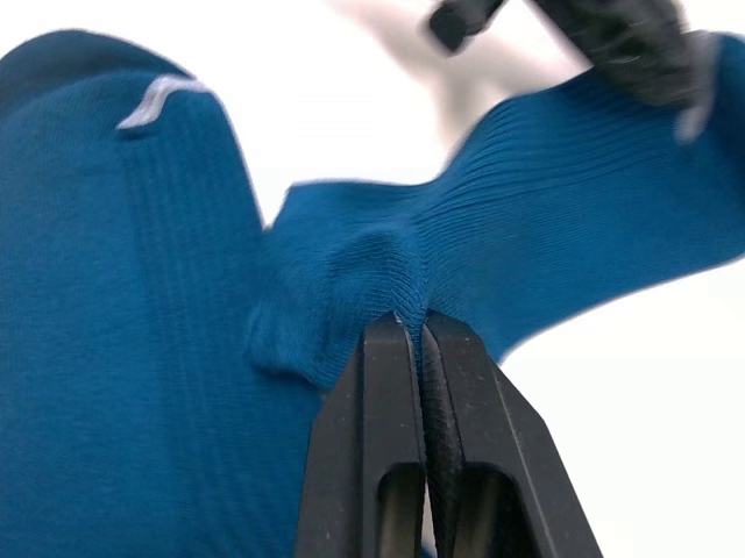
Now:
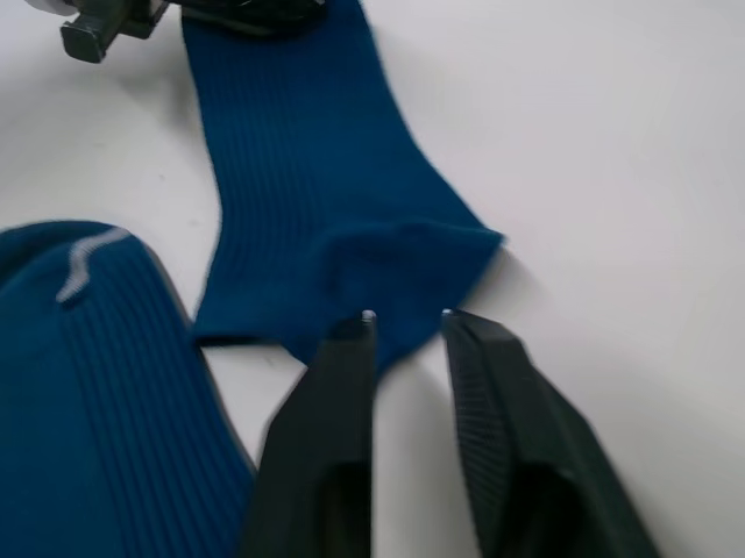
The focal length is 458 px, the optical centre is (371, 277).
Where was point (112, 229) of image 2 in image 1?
[192, 77]
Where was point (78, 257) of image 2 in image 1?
[154, 90]
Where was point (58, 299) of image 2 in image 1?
[122, 125]
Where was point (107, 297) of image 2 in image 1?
[178, 142]
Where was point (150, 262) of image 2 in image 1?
[230, 125]
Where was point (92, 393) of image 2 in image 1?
[144, 233]
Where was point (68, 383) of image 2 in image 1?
[118, 213]
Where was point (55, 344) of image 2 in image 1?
[109, 170]
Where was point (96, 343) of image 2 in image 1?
[156, 185]
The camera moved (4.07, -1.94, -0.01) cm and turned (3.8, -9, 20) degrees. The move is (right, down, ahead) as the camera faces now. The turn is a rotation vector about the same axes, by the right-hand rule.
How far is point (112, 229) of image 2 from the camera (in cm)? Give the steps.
In image 1: (192, 77)
Lens distortion: small
Corrected for the turn = (192, 77) rotated by (-3.8, 9, -20) degrees = (225, 177)
Parallax in x = 225 - 112 = 113 px
Pixels from centre = 225 - 371 = -146 px
Depth = (focal length * move right - pixels from centre * move ahead) / parallax = (458 * 4.07 - (-146) * (-0.01)) / 113 = (1864.06 - 1.46) / 113 = 1862.6 / 113 = 16.5 cm
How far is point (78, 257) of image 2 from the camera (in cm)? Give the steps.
In image 1: (154, 90)
Lens distortion: small
Corrected for the turn = (154, 90) rotated by (-3.8, 9, -20) degrees = (198, 201)
Parallax in x = 198 - 78 = 120 px
Pixels from centre = 198 - 371 = -173 px
Depth = (focal length * move right - pixels from centre * move ahead) / parallax = (458 * 4.07 - (-173) * (-0.01)) / 120 = (1864.06 - 1.73) / 120 = 1862.33 / 120 = 15.5 cm
